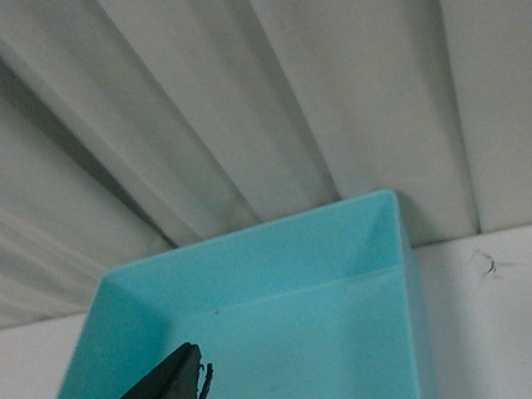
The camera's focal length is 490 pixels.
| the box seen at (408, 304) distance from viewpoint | 34.7 cm |
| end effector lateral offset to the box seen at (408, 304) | right: 4.0 cm |
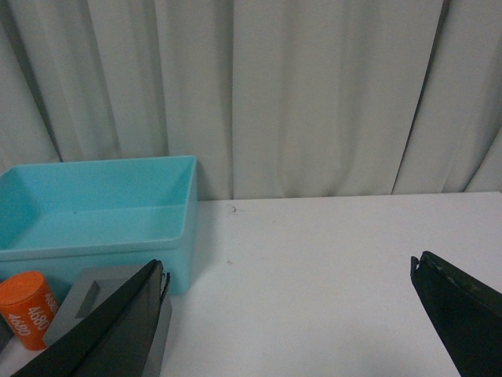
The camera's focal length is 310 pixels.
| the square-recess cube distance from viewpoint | 33.0 cm |
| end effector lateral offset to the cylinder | left: 24.0 cm |
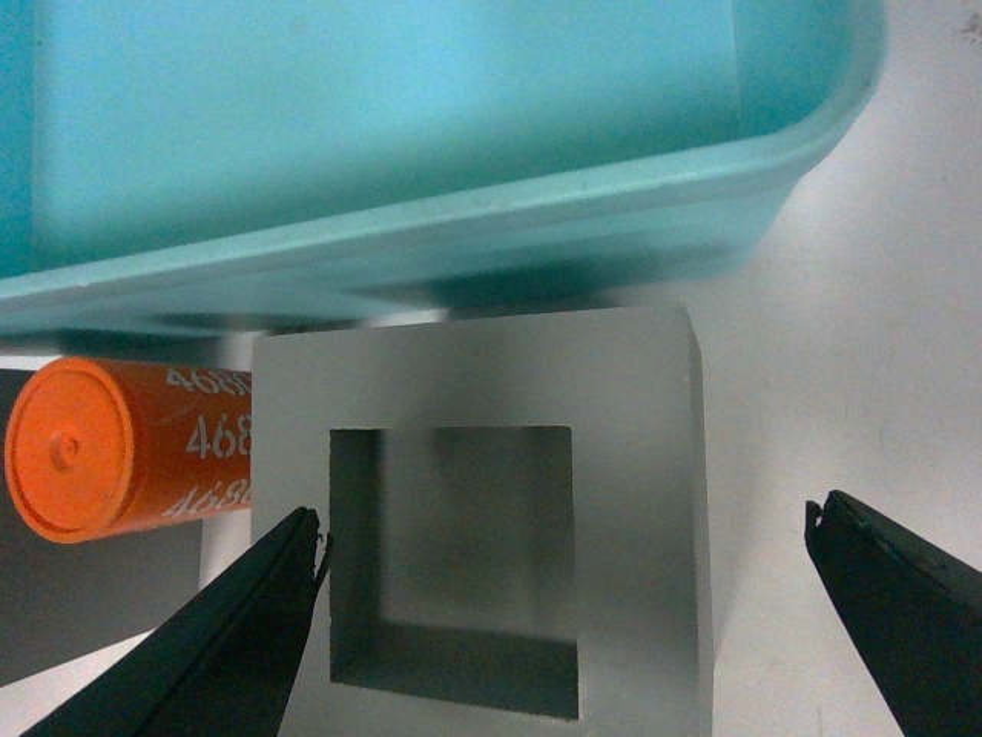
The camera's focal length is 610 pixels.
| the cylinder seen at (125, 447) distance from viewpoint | 14.6 cm |
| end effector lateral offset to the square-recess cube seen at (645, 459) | right: 1.8 cm |
